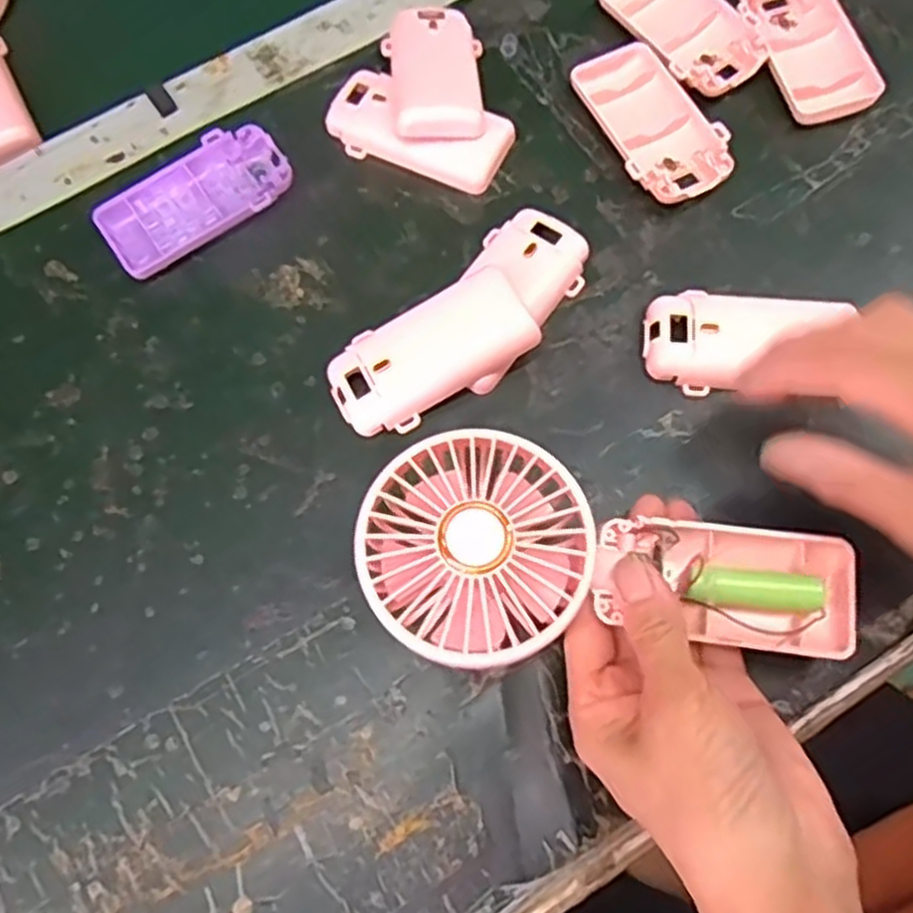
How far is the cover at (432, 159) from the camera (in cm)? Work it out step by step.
Edge pixels: (332, 101), (502, 163)
True size ≈ 9.3 cm
Size in the image = sqrt((502 - 332)^2 + (163 - 101)^2) = 181 px
Focal length ≈ 780 px
Depth = focal length * true size / size in the image = 780 * 9.3 / 181 = 40.1 cm
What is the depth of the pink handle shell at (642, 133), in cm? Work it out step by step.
Edge pixels: (612, 50), (704, 193)
True size ≈ 8.6 cm
Size in the image = sqrt((704 - 612)^2 + (193 - 50)^2) = 170 px
Depth = focal length * true size / size in the image = 780 * 8.6 / 170 = 39.5 cm
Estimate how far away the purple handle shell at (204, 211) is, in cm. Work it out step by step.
Edge pixels: (113, 253), (276, 144)
True size ≈ 9.9 cm
Size in the image = sqrt((276 - 113)^2 + (253 - 144)^2) = 196 px
Depth = focal length * true size / size in the image = 780 * 9.9 / 196 = 39.4 cm
